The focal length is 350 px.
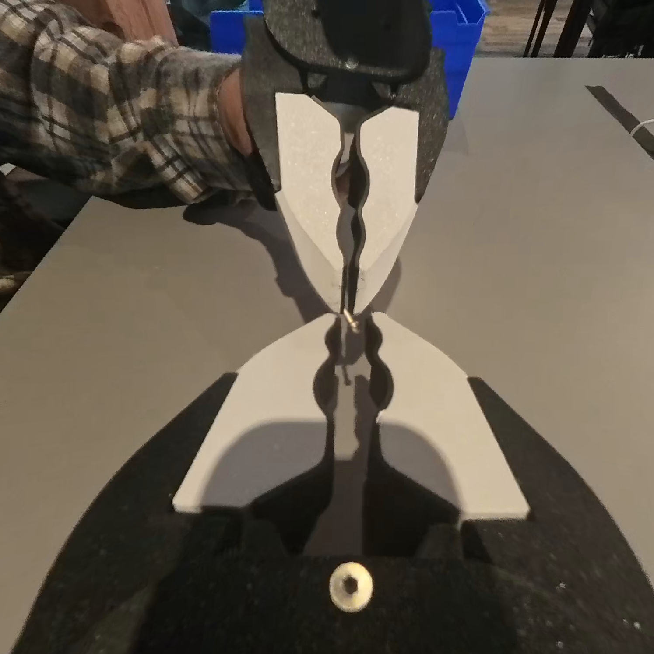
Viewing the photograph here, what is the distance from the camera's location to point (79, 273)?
304 millimetres

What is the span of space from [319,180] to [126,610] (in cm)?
14.5

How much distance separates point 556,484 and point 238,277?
0.263 m

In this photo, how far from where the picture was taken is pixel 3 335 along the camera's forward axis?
26.8 centimetres

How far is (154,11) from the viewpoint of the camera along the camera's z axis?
677mm

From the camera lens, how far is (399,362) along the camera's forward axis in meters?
0.099

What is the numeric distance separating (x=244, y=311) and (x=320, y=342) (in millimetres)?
169

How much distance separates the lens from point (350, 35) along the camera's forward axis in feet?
0.503

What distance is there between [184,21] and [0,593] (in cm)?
261.5

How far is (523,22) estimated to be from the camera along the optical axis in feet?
10.521

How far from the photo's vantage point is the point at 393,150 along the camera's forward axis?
15.5cm

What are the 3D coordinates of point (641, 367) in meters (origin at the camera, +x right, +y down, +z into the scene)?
(0.208, 0.027, 0.214)

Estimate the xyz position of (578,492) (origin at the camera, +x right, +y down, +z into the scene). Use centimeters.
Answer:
(4.8, 3.1, 6.2)

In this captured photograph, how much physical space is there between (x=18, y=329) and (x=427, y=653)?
328 mm

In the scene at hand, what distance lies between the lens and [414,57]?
6.15 inches

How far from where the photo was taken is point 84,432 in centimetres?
21.6

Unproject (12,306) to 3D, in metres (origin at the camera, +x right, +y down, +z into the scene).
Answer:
(-0.233, -0.014, 0.285)
